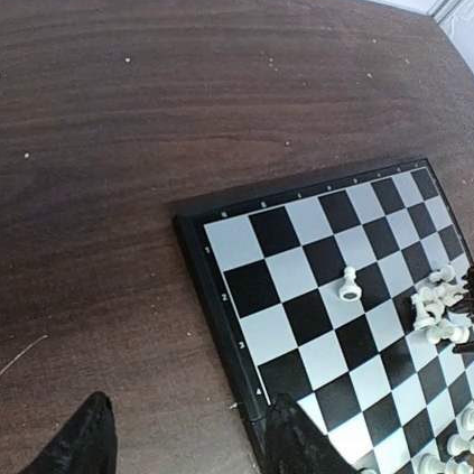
required lateral move for the white pawn at (350,291) ... right
fingertip plane to the board at (268,252) ... 153 mm
the small pawn at (447,272) along-axis offset from the jaw tips ... 167 mm
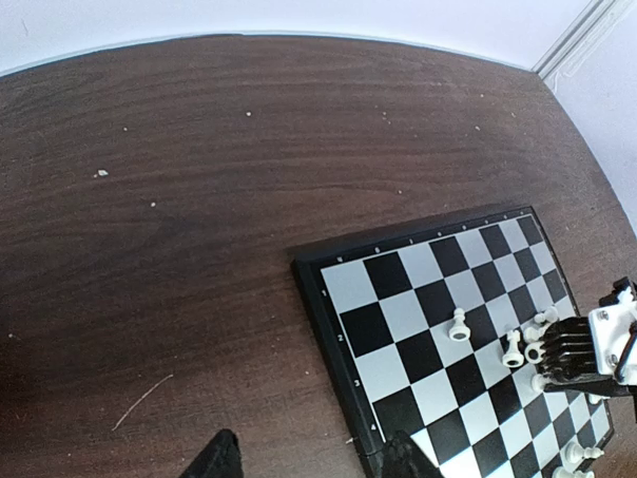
required lateral move for the board at (382,292) ... right
fingertip plane to the white pawn at (460,332) ... 134 mm
the board at (382,292) along-axis offset from the jaw tips ... 155 mm
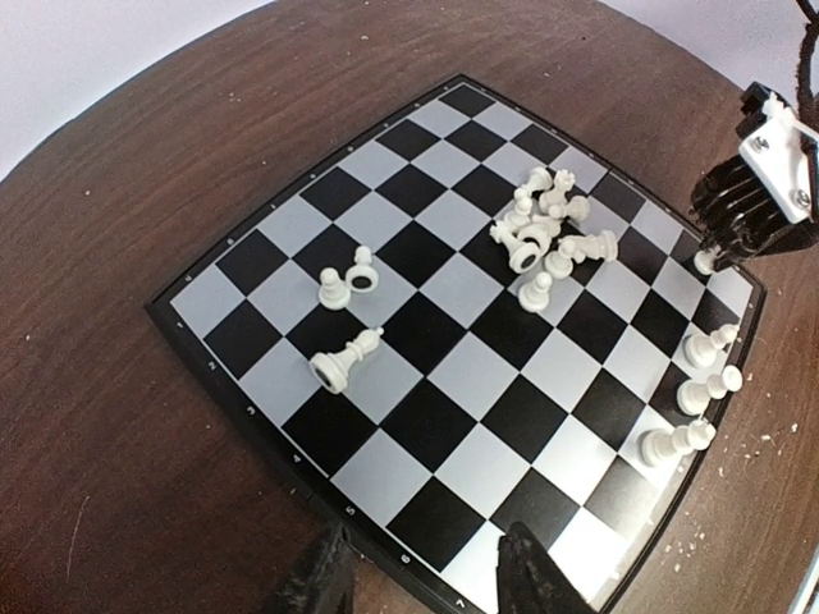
required lateral move for the white pawn at (695,395) ... right
fingertip plane to the white pawn at (695,395) ... 94 mm
the small pawn at (532,294) along-axis offset from the jaw tips ... 135 mm
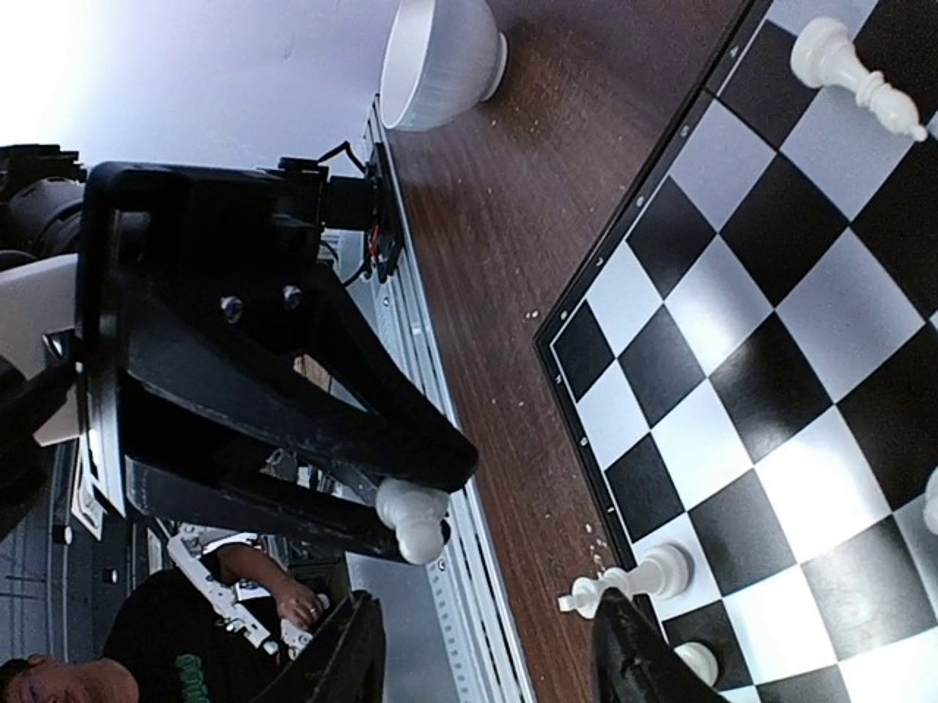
required lateral move for the board at (737,350) ... right
fingertip plane to the board at (737,350) ... 58 mm
the white pawn at (825,59) along-axis offset from the jaw tips ... 42 mm
